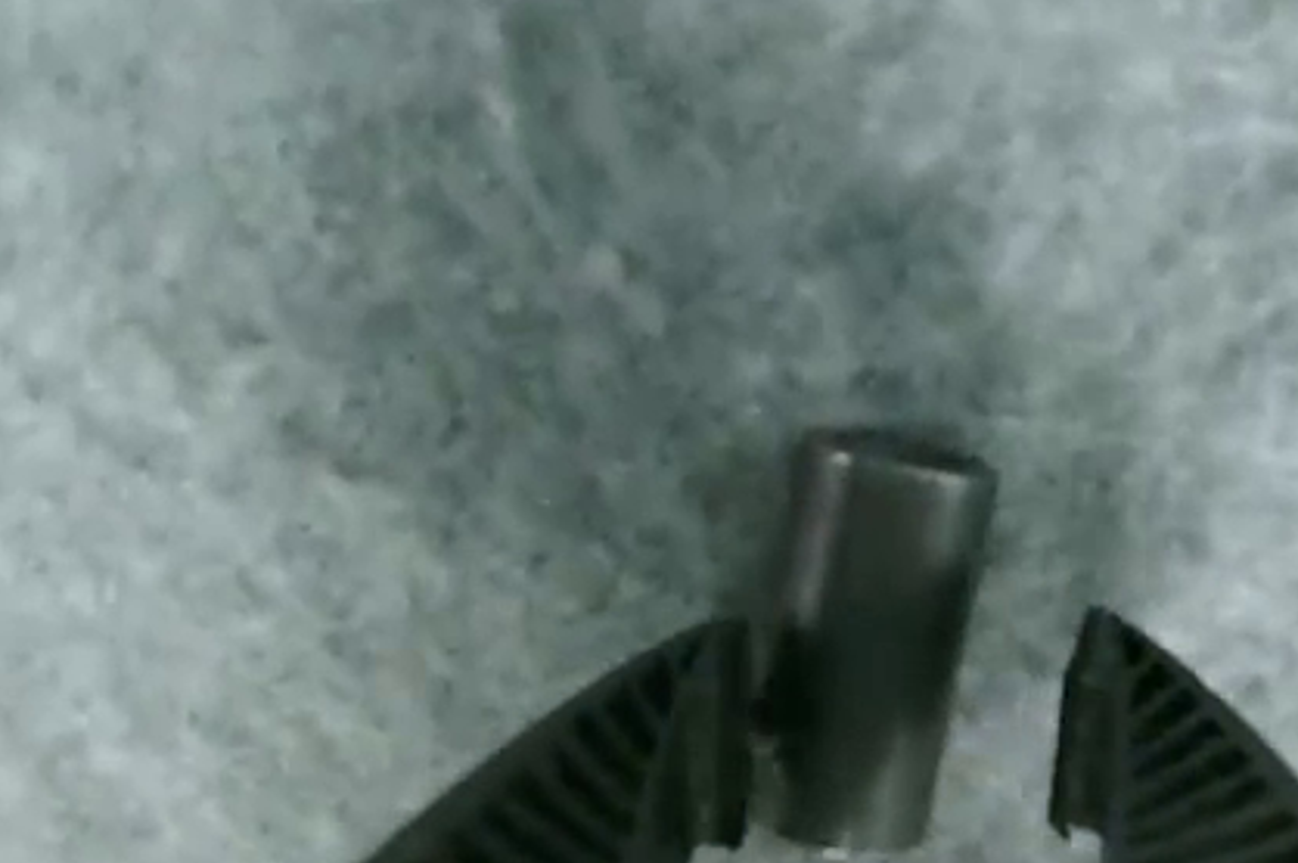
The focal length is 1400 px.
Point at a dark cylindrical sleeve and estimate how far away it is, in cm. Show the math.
Pixel: (877, 588)
Edge pixels: (814, 844), (901, 431)
Size in the image = √((901 − 814)² + (844 − 431)²) = 422 px
True size ≈ 3.6 cm
Distance from the camera = focal length × true size ÷ size in the image = 1400 × 3.6 ÷ 422 = 11.9 cm
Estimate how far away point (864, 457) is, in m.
0.117
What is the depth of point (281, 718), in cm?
14.2
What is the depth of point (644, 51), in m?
0.129
